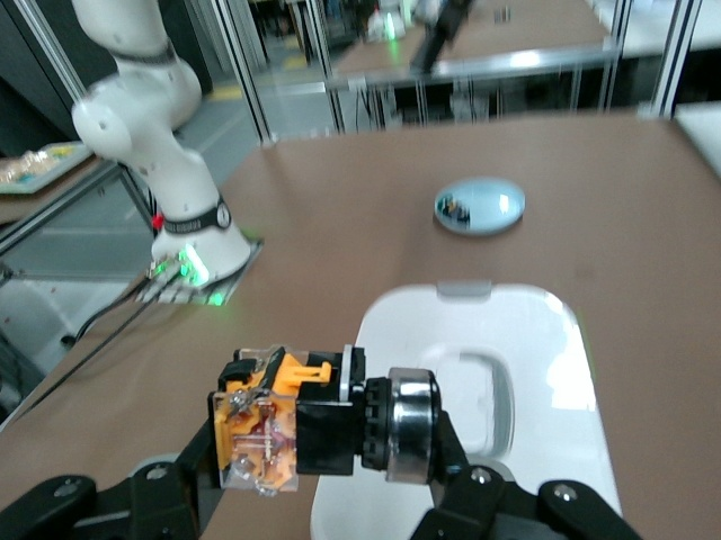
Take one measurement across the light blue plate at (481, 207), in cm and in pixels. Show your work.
Actual span ≈ 18.0 cm
Opposite edges: (435, 206), (524, 206)
Span in pixels = 524 - 435 = 89 px
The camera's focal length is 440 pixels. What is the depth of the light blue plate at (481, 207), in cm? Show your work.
Distance from the camera = focal length · actual span / span in pixels = 440 · 18.0 / 89 = 89.0 cm
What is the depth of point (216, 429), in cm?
12.3
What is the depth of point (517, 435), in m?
0.383
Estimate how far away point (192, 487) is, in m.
0.118
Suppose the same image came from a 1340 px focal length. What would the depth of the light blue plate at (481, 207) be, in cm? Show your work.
Distance from the camera = focal length · actual span / span in pixels = 1340 · 18.0 / 89 = 271.0 cm
